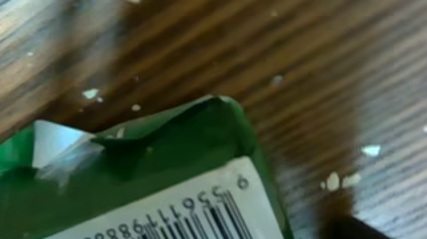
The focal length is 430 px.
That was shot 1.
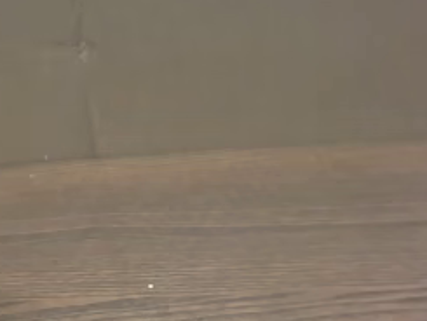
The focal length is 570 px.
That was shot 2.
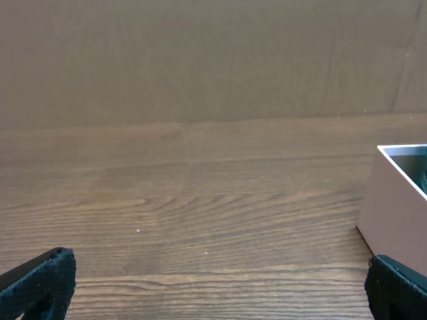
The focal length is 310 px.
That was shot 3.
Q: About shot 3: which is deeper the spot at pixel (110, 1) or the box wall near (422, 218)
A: spot at pixel (110, 1)
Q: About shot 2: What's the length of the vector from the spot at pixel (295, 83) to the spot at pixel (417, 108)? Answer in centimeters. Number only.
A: 12.8
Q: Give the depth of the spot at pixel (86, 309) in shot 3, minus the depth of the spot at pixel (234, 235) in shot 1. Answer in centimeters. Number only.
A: 20.6
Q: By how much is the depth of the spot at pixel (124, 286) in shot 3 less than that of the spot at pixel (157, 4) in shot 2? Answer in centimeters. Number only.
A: 27.5
